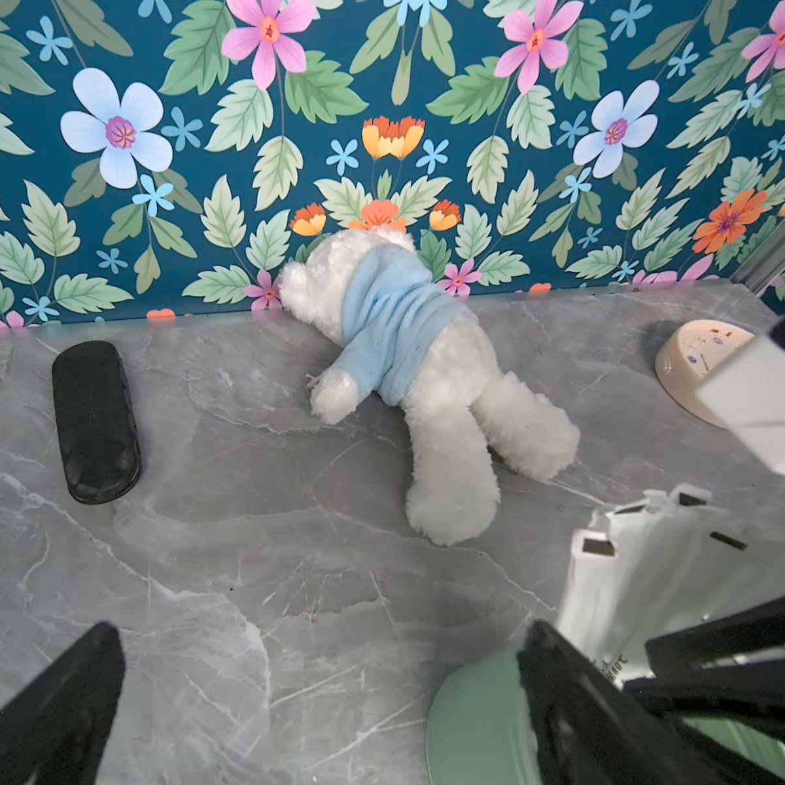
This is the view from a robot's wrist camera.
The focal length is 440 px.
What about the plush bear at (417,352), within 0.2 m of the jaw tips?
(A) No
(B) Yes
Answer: (A) No
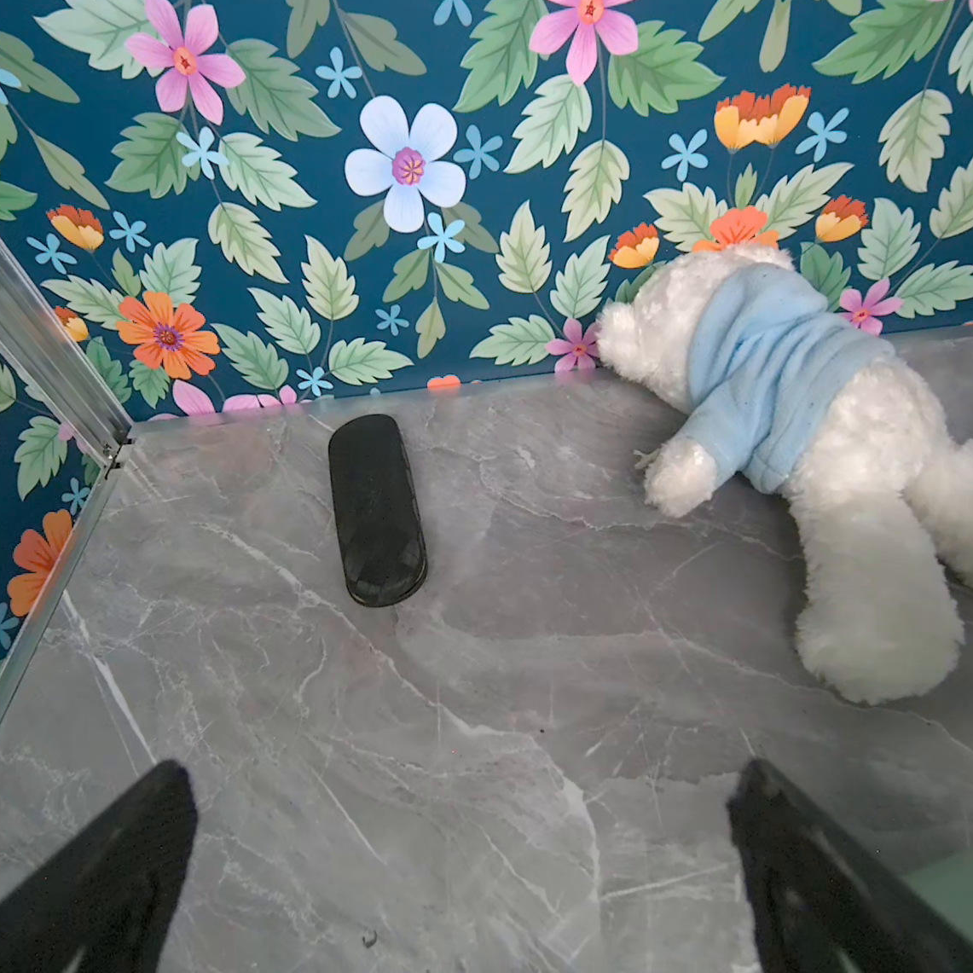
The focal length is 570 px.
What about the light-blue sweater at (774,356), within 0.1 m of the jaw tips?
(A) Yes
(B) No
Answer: (B) No
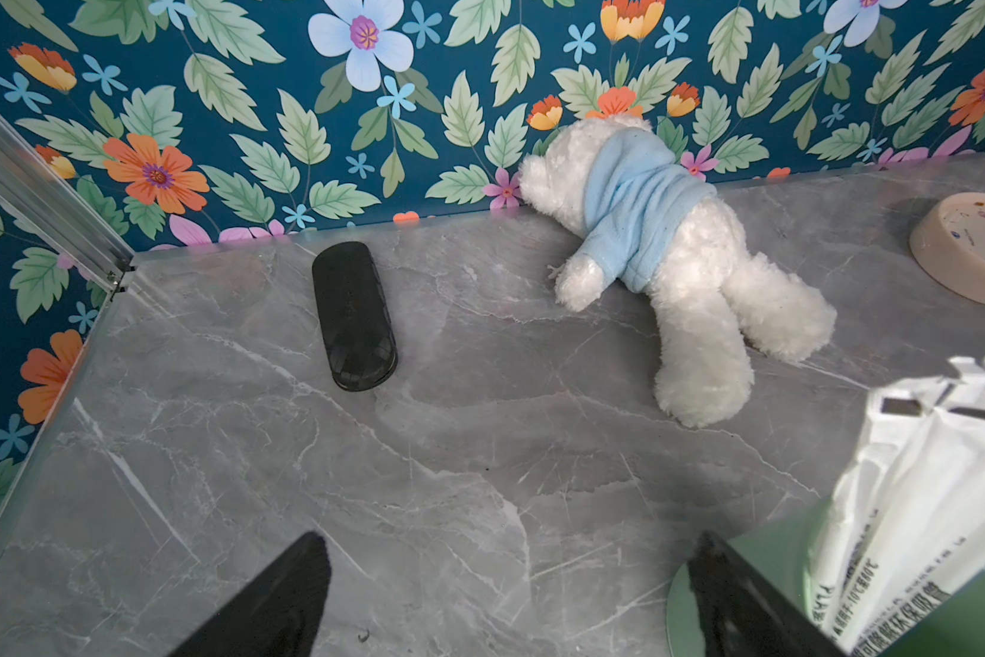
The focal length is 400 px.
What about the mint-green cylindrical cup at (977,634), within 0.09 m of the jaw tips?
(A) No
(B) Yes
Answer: (A) No
